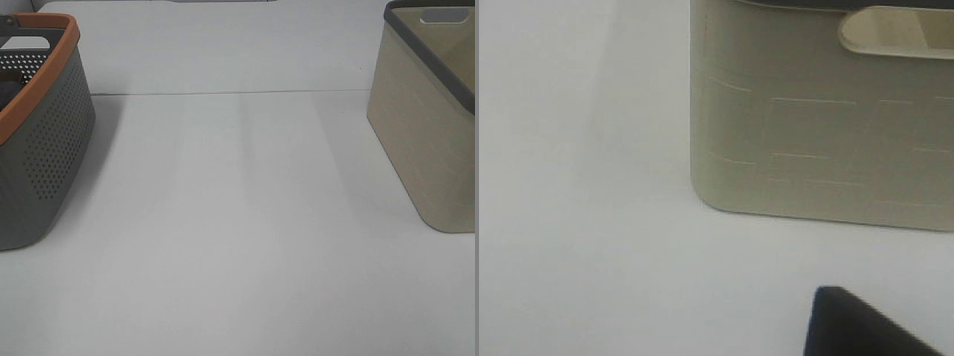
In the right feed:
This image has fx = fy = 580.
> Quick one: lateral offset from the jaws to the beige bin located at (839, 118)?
Right by 12.6 centimeters
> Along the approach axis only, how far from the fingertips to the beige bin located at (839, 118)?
Roughly 22.3 centimeters
